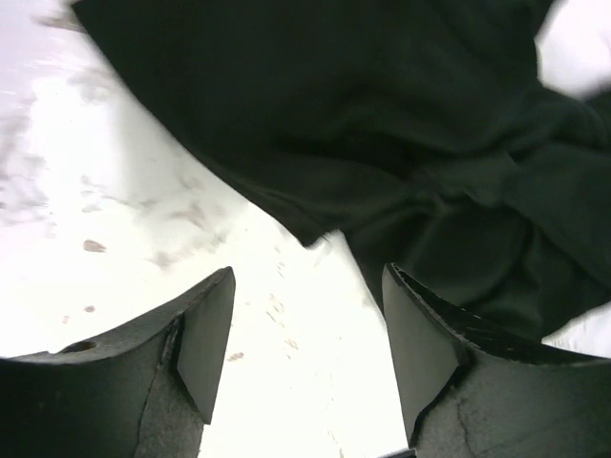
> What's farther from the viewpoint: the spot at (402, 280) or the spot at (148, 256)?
The spot at (148, 256)
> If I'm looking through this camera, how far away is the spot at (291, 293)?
Approximately 0.225 m
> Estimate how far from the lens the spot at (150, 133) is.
Approximately 0.164 m
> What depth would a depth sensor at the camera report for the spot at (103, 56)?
Approximately 0.147 m
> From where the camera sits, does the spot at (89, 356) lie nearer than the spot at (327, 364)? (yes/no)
Yes
